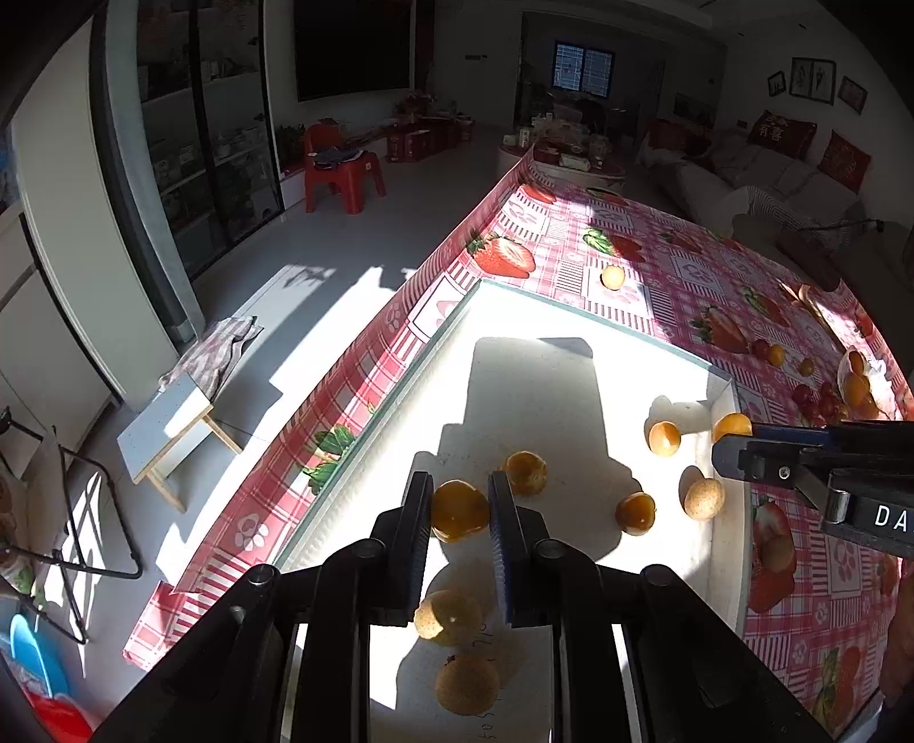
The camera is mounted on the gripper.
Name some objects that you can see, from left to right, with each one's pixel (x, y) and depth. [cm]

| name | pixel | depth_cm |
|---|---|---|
| red plastic chair | [347, 178] | 158.6 |
| brown round fruit | [446, 617] | 11.5 |
| brown round fruit | [466, 685] | 9.7 |
| white shallow tray | [613, 411] | 21.4 |
| brown round fruit | [705, 498] | 15.5 |

